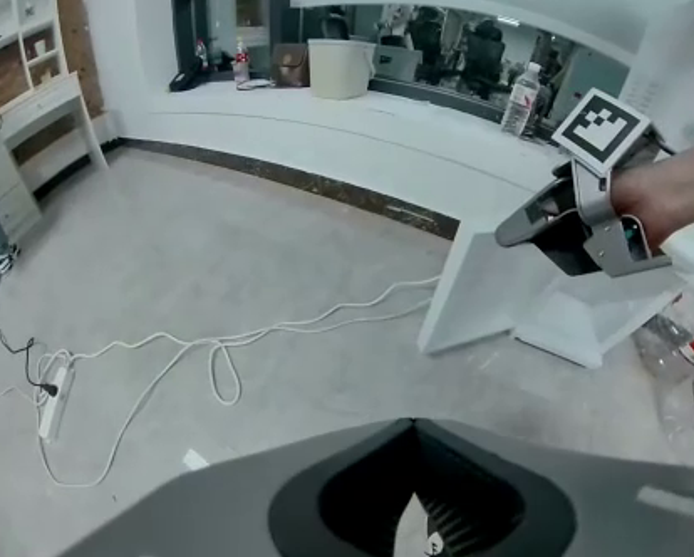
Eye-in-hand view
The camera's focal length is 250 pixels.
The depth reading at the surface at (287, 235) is 90.1 cm.
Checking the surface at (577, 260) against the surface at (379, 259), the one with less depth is the surface at (577, 260).
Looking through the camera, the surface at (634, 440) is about 32.6 cm away.
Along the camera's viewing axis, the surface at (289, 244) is 87.0 cm out.
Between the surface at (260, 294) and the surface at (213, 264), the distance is 22.6 cm.
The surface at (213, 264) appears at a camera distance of 82.2 cm.
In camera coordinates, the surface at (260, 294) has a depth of 73.4 cm.
